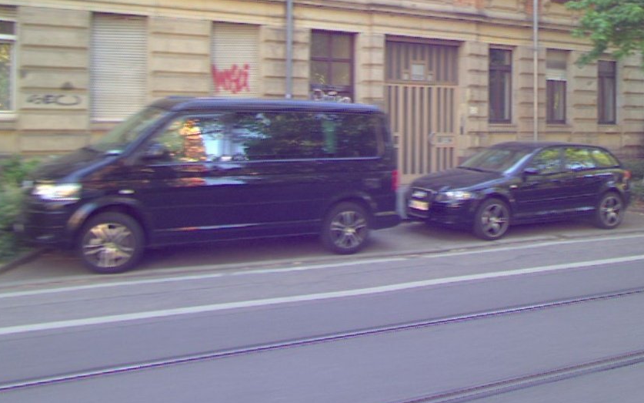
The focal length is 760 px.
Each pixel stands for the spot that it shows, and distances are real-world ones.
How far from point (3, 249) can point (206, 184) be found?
2361 millimetres

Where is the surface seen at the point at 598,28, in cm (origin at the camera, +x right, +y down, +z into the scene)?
(525, -312, 1367)

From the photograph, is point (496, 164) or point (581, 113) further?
point (581, 113)

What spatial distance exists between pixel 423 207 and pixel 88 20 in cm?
805

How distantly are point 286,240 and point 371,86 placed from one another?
25.6 ft

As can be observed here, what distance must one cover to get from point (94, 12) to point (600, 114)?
14.3 metres

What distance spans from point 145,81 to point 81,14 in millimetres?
1723

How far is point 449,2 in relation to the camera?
726 inches

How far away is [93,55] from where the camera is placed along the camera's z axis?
1554 cm

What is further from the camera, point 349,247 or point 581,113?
point 581,113

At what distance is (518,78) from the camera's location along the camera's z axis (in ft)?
65.0

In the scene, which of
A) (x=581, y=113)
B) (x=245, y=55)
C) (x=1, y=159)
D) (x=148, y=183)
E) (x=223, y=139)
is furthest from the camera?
(x=581, y=113)

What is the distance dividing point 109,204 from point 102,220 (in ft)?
0.65

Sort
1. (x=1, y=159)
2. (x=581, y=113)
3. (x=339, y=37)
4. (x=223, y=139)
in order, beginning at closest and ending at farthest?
(x=223, y=139) < (x=1, y=159) < (x=339, y=37) < (x=581, y=113)

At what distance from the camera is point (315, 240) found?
10764 mm

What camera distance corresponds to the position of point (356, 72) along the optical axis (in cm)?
1783

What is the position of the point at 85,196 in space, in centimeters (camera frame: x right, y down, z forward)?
(-262, -7, 895)

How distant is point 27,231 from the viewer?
928 cm

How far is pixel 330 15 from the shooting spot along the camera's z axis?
17.4m

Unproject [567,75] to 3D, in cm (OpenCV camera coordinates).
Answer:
(698, -340, 2072)

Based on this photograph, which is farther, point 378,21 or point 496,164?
point 378,21

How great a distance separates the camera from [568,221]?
12513mm

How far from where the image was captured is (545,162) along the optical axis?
12491 millimetres
